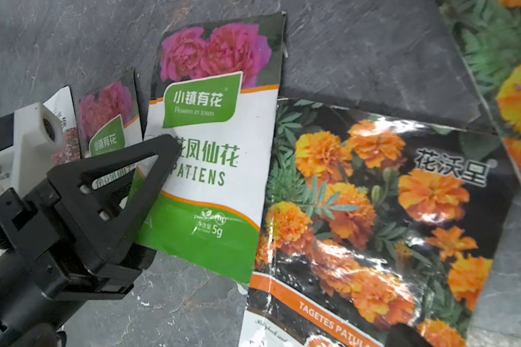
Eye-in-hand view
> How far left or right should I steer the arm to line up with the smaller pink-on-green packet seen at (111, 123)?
left 106 millimetres
